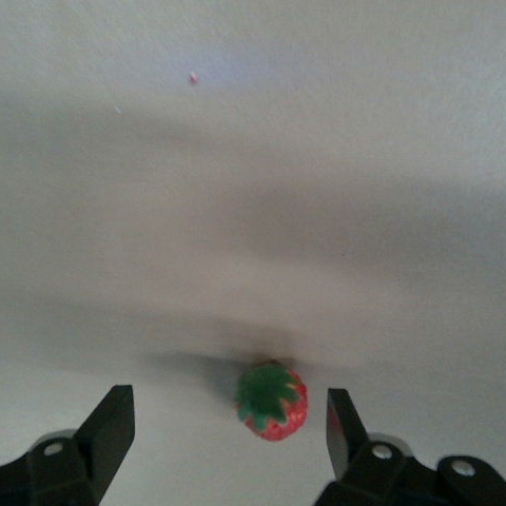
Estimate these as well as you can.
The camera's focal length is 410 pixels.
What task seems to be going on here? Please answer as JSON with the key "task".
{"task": "picking up a strawberry with the gripper"}

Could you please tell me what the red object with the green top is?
A strawberry, possibly a toy one

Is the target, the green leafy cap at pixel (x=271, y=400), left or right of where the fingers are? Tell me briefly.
The green leafy cap at pixel (x=271, y=400)? right.

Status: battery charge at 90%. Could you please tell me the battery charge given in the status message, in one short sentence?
The battery charge is at 90%.

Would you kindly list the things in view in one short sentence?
A strawberry, a tiny reddish speck and two black gripper fingers are in view over a plain pale surface.

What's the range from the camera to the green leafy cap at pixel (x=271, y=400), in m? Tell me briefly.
0.167 meters from the camera.

